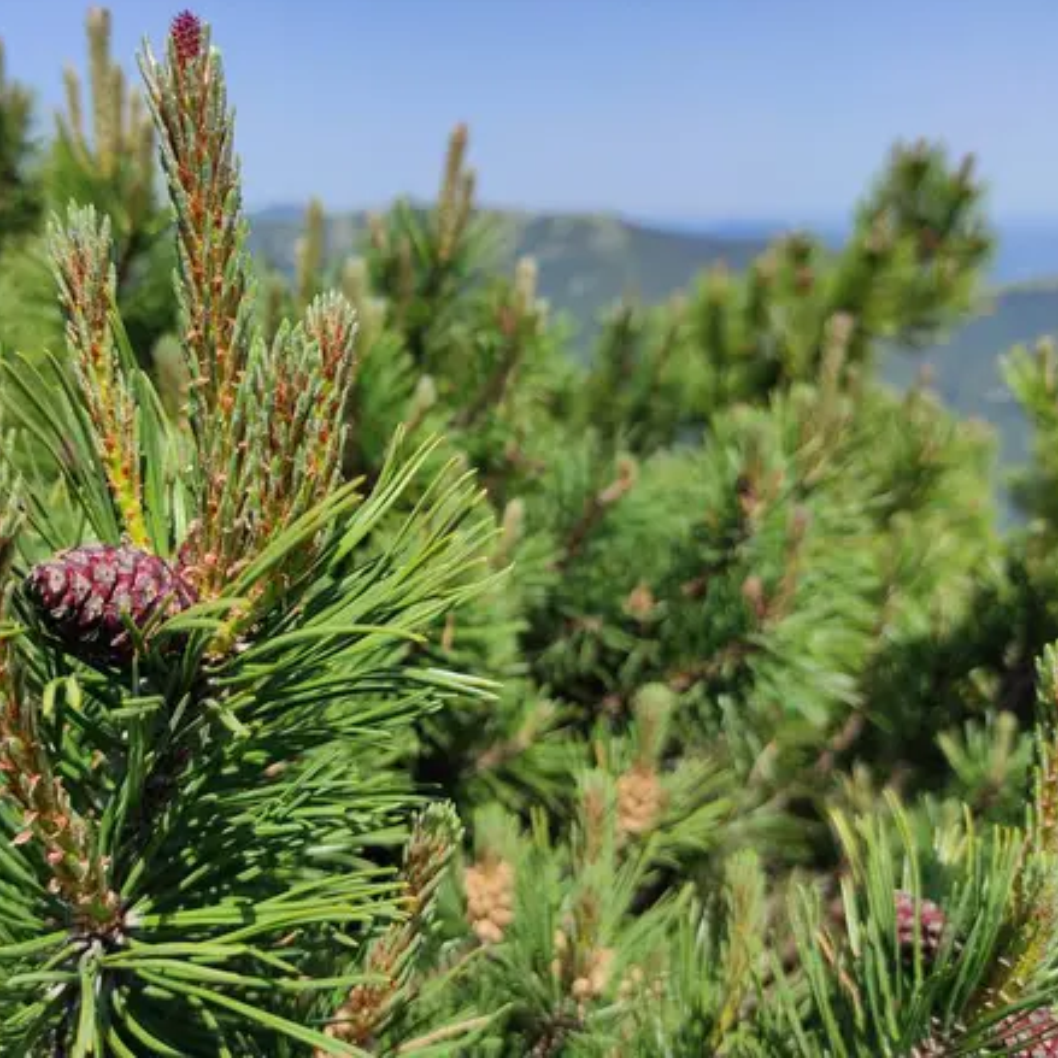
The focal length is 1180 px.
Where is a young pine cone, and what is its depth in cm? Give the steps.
Position in the image: (107, 598)
Edges: (37, 606), (194, 589)
Size in the image = √((194 - 37)² + (606 - 589)²) = 158 px
True size ≈ 3.7 cm
Distance = focal length × true size / size in the image = 1180 × 3.7 / 158 = 27.6 cm
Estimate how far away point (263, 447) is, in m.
0.276
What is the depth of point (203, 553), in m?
0.296
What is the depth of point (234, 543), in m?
0.289
